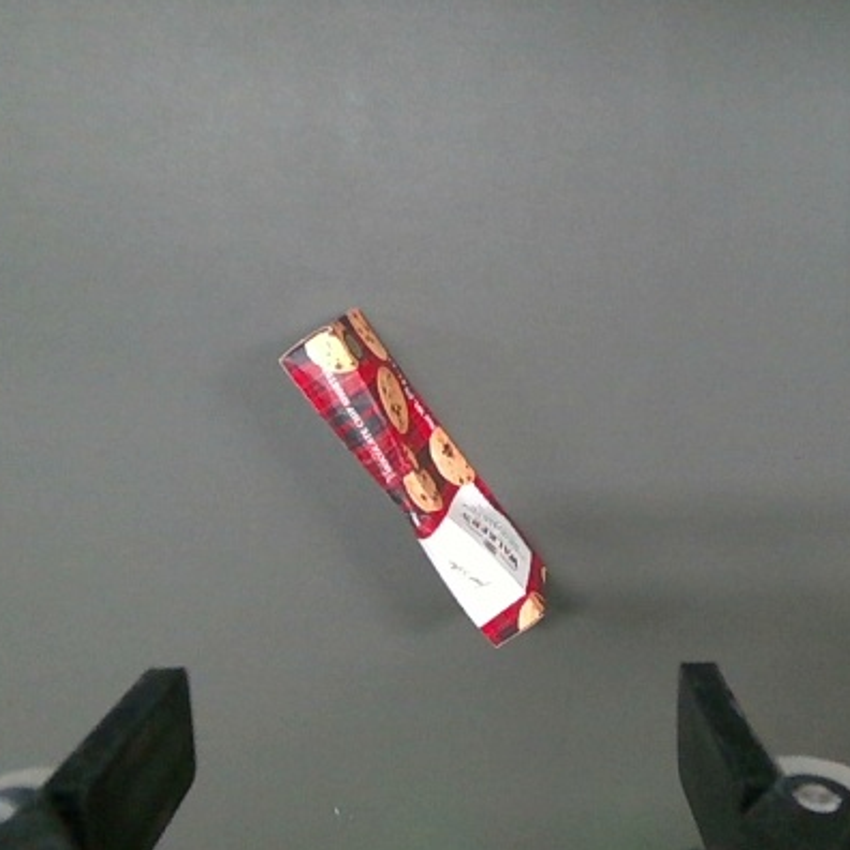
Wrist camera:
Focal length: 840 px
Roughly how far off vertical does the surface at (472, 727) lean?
about 90 deg
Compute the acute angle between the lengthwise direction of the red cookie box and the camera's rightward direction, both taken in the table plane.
about 54 deg
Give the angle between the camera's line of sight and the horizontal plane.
about 78 deg
